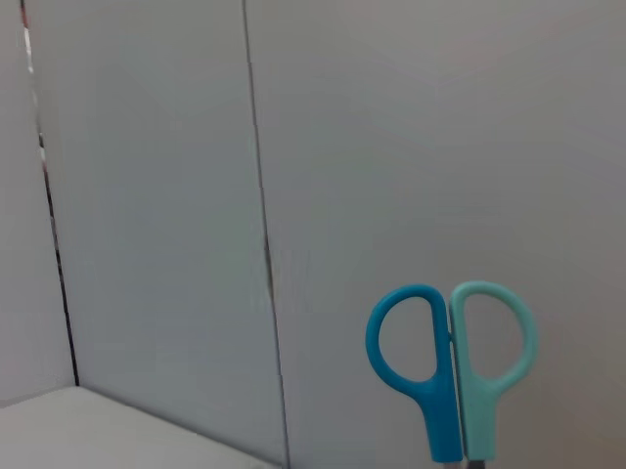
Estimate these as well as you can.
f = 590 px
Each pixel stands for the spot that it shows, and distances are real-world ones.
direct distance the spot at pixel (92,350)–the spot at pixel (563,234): 24.2 inches
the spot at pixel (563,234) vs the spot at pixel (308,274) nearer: The spot at pixel (563,234)
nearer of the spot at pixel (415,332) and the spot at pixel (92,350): The spot at pixel (415,332)
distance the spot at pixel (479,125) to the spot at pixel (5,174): 23.8 inches
